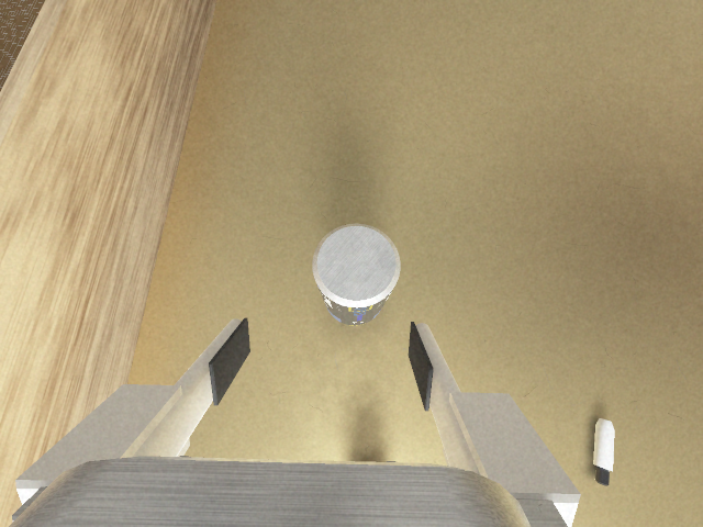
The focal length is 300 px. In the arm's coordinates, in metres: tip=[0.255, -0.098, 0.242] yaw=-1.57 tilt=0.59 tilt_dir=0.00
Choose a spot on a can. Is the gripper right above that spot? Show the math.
Can: pixel (356, 271)
Spot straight below the gripper: (341, 351)
Error right in the picture: about 0.013 m
Error up in the picture: about 0.052 m
Picture right, in the arm's axes = (cos(yaw), sin(yaw)) = (cos(-1.57), sin(-1.57)) = (0.001, -1.000)
Picture up, in the arm's axes = (-sin(yaw), cos(yaw)) = (1.000, 0.001)
Move = error right * picture right + error up * picture up = 0.013 * (0.001, -1.000) + 0.052 * (1.000, 0.001) = (0.052, -0.013) m
Target = tip + move = (0.255, -0.098) + (0.052, -0.013) = (0.307, -0.111) m
Distance to move = sqrt(0.052^2 + (-0.013)^2) = 0.054 m
Lined up (within 0.02 m)? 0.054 >= 0.02, so no
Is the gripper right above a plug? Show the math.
Plug: pixel (603, 450)
Spot straight below the gripper: (341, 351)
Error right in the picture: about 0.248 m
Error up in the picture: about -0.084 m
Picture right, in the arm's axes = (cos(yaw), sin(yaw)) = (cos(-1.57), sin(-1.57)) = (0.001, -1.000)
Picture up, in the arm's axes = (-sin(yaw), cos(yaw)) = (1.000, 0.001)
Move = error right * picture right + error up * picture up = 0.248 * (0.001, -1.000) + (-0.084) * (1.000, 0.001) = (-0.084, -0.248) m
Target = tip + move = (0.255, -0.098) + (-0.084, -0.248) = (0.171, -0.346) m
Distance to move = sqrt((-0.084)^2 + (-0.248)^2) = 0.262 m
Lined up (within 0.02 m)? 0.262 >= 0.02, so no
